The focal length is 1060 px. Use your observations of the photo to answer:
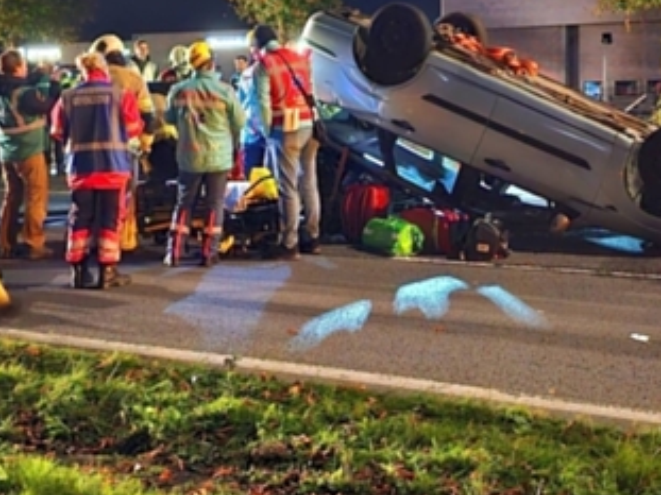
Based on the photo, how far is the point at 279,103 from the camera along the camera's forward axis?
29.9ft

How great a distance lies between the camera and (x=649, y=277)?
8401mm

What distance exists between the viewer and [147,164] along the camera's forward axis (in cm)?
1081

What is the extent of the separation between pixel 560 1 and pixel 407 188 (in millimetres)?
28660

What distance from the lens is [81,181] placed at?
8035mm

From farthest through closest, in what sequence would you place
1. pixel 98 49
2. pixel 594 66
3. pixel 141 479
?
pixel 594 66, pixel 98 49, pixel 141 479

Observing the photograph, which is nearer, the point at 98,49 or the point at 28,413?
the point at 28,413

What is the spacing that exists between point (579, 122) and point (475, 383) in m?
3.99

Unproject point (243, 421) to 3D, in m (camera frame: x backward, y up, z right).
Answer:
(-4.83, -0.77, -0.39)

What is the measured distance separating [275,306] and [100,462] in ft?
9.82

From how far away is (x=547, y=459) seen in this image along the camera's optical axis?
4.24m

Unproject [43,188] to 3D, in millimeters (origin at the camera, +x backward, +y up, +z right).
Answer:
(-9798, 552, -2616)

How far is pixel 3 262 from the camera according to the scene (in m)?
9.62

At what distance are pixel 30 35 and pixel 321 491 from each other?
26266 millimetres

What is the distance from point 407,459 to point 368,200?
5.80 metres

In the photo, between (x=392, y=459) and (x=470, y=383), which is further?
(x=470, y=383)

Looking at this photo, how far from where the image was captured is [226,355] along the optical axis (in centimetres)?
604

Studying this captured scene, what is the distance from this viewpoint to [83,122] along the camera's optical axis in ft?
26.2

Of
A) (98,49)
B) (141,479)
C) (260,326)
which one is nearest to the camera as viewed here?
(141,479)

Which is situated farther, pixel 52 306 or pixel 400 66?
pixel 400 66

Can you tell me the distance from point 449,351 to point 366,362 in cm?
53

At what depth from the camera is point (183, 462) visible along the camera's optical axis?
4531 mm

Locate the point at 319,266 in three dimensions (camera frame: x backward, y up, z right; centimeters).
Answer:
(-909, -16, -9)
